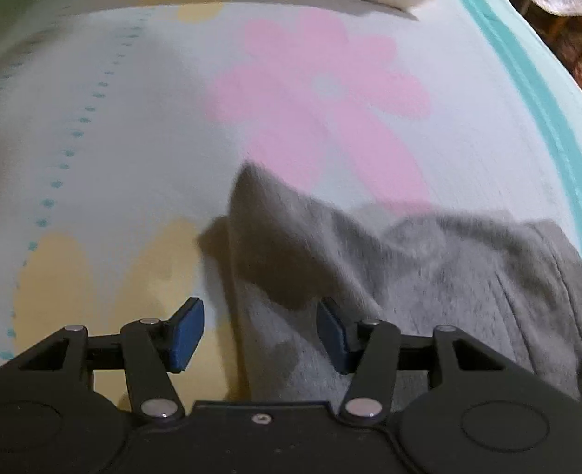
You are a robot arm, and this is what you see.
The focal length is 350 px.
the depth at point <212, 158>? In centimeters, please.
Approximately 26.8 cm.
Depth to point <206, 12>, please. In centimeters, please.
Close to 36.4 cm.
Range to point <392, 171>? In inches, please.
I'd estimate 11.6 in.
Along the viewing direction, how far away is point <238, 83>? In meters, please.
Its depth is about 0.311 m.
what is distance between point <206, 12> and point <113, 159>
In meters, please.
It comes to 0.254 m.
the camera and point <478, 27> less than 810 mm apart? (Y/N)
Y
